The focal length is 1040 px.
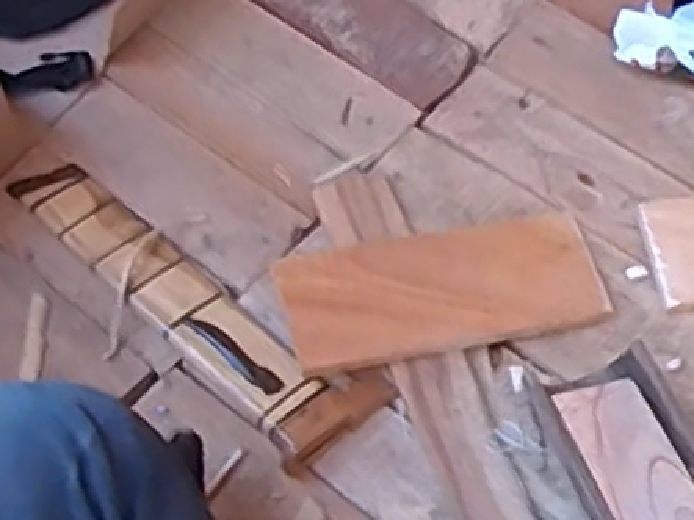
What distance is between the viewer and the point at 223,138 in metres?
0.89

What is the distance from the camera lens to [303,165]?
87.7cm

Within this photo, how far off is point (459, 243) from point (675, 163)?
21.4cm

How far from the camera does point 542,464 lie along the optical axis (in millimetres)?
733

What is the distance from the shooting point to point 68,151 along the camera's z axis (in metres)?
0.91

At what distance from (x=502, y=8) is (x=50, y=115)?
0.41 m

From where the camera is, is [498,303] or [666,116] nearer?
[498,303]

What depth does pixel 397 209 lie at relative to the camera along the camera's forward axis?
0.86m

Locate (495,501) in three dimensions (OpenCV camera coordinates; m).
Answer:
(0.102, 0.166, 0.704)

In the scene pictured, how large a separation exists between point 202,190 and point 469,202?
0.22 metres

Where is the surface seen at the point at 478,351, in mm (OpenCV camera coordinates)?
(99, 69, 775)

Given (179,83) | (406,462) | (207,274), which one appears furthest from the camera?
(179,83)

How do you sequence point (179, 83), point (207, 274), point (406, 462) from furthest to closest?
point (179, 83) → point (207, 274) → point (406, 462)

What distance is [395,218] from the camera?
33.57 inches

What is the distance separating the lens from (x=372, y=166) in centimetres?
87.7

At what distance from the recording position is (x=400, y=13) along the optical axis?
3.152ft

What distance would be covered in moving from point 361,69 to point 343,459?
14.38 inches

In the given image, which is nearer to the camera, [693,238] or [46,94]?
[693,238]

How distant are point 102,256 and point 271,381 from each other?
188 mm

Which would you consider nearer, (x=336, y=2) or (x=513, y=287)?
(x=513, y=287)

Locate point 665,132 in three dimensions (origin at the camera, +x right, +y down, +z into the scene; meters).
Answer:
(0.272, -0.109, 0.876)

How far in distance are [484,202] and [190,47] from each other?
0.990ft

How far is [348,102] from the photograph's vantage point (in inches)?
35.65
